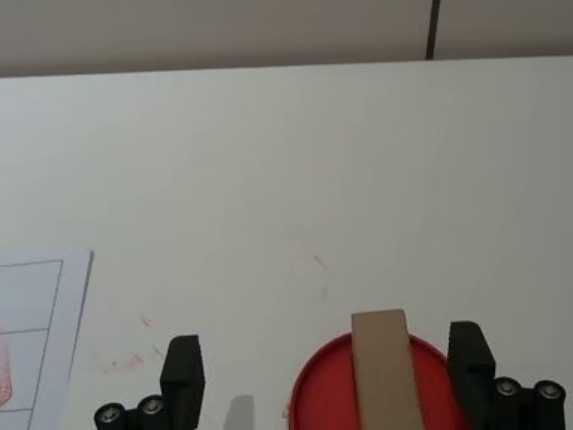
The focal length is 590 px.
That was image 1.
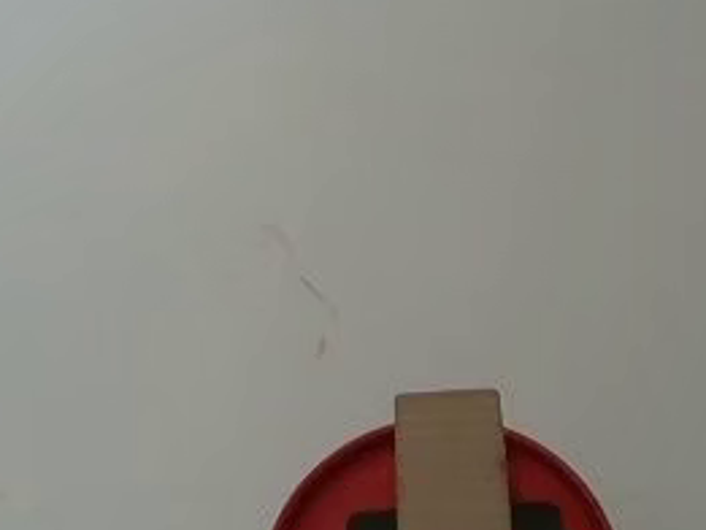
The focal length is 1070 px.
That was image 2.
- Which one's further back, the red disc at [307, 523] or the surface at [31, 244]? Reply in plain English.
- Looks like the surface at [31, 244].
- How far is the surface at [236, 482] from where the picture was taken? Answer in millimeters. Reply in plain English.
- It's 223mm away.
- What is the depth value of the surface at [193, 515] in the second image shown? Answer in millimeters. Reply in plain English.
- Roughly 220mm.
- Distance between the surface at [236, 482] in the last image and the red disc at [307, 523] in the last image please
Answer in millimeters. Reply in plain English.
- Somewhere around 23mm.
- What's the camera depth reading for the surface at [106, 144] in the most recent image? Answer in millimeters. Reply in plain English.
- The camera is 267mm from the surface at [106, 144] in the most recent image.
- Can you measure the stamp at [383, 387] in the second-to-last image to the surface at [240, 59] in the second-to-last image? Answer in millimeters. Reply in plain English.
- The distance is about 218mm.
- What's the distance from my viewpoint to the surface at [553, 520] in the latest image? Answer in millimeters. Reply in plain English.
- Roughly 167mm from the viewpoint.
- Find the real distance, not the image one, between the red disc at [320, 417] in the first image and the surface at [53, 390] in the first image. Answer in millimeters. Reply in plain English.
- Just about 108mm.
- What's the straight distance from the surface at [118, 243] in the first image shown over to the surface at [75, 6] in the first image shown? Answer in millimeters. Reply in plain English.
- approx 140mm
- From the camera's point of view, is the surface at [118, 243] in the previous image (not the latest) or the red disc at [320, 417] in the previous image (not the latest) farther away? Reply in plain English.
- The farther one is the surface at [118, 243] in the previous image (not the latest).
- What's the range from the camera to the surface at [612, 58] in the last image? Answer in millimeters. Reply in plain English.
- Close to 272mm.
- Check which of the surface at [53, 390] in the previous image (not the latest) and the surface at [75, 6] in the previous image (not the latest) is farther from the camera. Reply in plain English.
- The surface at [75, 6] in the previous image (not the latest) is further away.
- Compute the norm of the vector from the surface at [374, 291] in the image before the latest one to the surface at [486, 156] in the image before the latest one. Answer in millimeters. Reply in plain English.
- I'd say 94mm.
